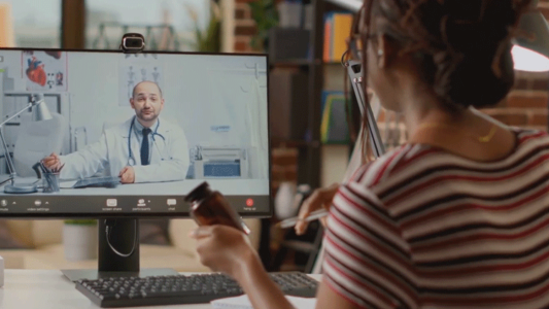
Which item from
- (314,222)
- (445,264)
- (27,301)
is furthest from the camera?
(314,222)

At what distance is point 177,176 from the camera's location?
1830 mm

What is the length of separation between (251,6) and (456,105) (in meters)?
4.22

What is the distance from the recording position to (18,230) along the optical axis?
4.09 m

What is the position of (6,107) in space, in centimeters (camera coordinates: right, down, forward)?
(-51, -9, 180)

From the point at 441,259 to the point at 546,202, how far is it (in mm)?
184

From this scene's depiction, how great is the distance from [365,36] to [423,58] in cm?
8

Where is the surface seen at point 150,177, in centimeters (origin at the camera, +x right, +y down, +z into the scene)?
(-24, 4, 182)

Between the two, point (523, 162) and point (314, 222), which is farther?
point (314, 222)

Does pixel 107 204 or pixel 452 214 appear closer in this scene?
pixel 452 214

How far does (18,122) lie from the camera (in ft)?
5.89

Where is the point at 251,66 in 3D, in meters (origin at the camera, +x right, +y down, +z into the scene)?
(-0.05, -0.18, 1.87)

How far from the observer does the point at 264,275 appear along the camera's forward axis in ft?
4.05

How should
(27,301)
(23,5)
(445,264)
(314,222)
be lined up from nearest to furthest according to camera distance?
(445,264), (27,301), (314,222), (23,5)

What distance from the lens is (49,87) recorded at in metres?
1.81

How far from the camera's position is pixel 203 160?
184cm

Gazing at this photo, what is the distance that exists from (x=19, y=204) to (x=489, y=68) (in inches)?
41.6

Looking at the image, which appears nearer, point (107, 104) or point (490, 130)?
point (490, 130)

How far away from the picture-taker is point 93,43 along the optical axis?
5475mm

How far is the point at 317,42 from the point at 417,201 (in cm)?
344

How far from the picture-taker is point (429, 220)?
1.02m

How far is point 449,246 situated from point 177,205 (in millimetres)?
891

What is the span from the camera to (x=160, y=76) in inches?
72.3
